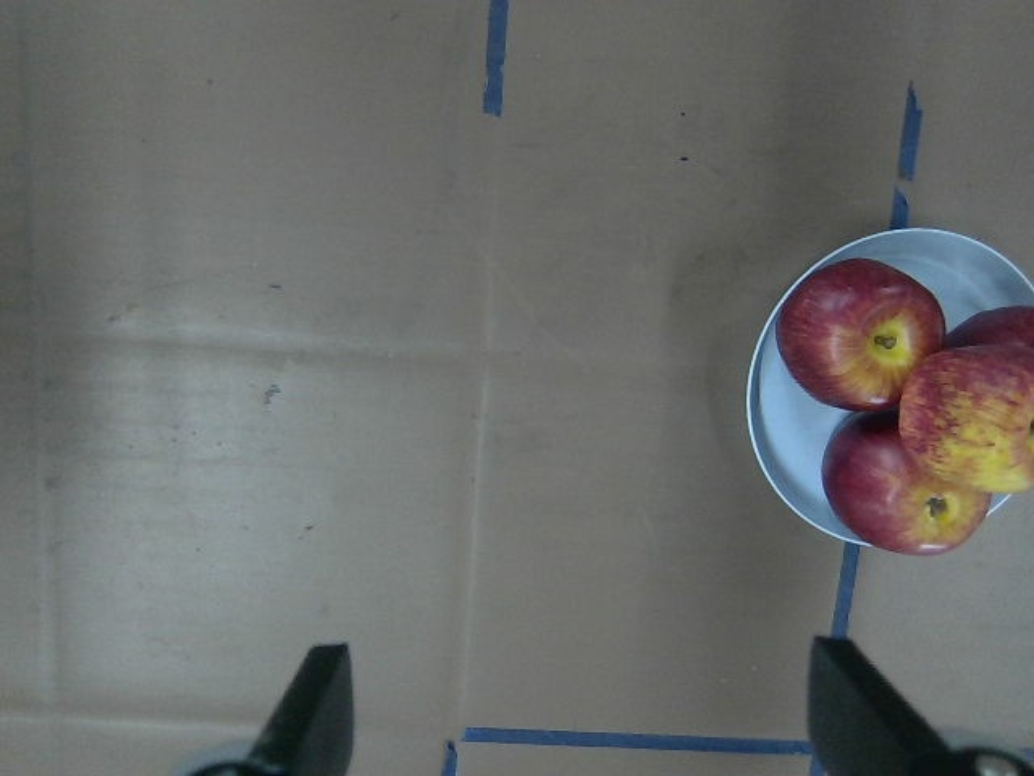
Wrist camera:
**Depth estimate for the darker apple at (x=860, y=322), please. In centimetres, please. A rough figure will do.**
36

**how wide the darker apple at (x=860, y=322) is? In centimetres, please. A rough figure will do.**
7

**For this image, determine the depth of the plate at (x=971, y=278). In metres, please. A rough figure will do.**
0.43

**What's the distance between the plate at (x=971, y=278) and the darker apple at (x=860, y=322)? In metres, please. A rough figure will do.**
0.12

